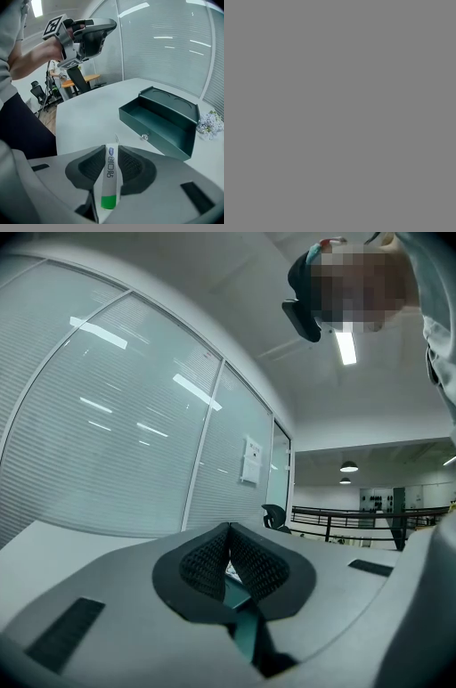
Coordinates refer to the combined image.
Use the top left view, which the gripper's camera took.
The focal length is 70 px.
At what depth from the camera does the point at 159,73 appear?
637 millimetres

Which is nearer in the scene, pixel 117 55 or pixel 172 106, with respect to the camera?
pixel 172 106

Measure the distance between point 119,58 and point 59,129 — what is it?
1.349 m

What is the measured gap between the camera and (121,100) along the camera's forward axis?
0.409 m

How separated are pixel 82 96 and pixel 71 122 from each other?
297mm

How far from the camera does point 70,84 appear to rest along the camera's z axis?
1216 mm

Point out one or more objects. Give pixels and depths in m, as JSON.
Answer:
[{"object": "small knob", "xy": [144, 137], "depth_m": 0.167}, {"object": "open box", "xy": [158, 135], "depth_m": 0.138}, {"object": "raised lid", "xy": [171, 98], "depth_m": 0.232}]

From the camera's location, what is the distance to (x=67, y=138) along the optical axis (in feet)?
0.713

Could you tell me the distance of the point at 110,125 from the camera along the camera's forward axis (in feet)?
0.834

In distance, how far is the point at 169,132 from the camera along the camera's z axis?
188 mm

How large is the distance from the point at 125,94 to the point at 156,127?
0.320m

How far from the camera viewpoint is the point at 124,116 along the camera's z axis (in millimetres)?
229

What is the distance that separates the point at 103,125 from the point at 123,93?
33.2 centimetres

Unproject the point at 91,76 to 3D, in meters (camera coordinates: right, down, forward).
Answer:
(-0.519, -0.905, 1.532)

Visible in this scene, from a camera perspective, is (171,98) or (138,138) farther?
(171,98)

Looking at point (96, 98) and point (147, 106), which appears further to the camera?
point (96, 98)

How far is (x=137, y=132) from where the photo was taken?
0.206 metres

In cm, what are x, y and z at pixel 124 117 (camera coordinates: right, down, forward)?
(4.4, 2.0, 23.6)
